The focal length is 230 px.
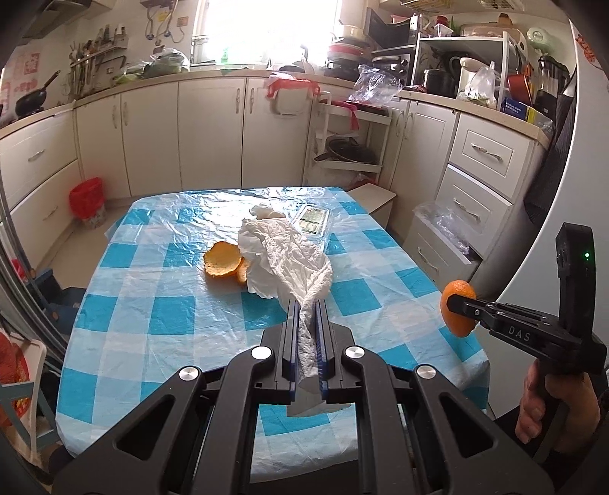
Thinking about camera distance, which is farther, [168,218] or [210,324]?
[168,218]

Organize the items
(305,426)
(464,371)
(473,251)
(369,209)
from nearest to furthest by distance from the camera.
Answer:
(305,426) → (464,371) → (473,251) → (369,209)

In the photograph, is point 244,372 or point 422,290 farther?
point 422,290

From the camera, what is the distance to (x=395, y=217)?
3.624ft

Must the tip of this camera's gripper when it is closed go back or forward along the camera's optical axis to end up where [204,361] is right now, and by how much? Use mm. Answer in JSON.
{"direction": "forward", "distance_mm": 56}

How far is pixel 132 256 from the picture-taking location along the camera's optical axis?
281mm

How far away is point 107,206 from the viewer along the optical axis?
109.2 centimetres

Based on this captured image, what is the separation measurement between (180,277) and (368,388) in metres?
0.274

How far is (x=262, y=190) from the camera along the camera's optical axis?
1.615ft

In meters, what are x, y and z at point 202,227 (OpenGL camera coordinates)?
(-0.166, 0.033, -0.363)

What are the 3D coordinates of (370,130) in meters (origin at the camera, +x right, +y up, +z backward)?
(0.392, 0.676, -1.200)

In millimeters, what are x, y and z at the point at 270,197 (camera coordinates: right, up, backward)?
(-67, 103, -469)

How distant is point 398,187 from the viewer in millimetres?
1055

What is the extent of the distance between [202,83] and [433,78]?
3.901 feet

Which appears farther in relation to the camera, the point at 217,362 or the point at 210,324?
the point at 210,324

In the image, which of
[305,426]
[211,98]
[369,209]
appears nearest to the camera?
[305,426]

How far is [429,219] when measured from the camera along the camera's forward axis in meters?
0.776

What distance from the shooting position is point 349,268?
12.76 inches

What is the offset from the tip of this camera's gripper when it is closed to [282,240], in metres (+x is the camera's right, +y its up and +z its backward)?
(-0.012, 0.039, -0.015)

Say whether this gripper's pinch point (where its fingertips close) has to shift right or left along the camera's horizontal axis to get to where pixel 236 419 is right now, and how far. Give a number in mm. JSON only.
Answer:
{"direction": "left", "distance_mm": 16}

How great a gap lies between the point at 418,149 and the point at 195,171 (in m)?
1.151

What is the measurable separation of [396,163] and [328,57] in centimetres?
93.3

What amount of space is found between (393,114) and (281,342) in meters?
1.242

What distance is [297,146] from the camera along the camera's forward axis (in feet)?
4.028

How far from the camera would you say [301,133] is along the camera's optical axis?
3.880 feet

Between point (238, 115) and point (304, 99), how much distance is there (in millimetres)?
351

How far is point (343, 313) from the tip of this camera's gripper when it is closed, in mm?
140
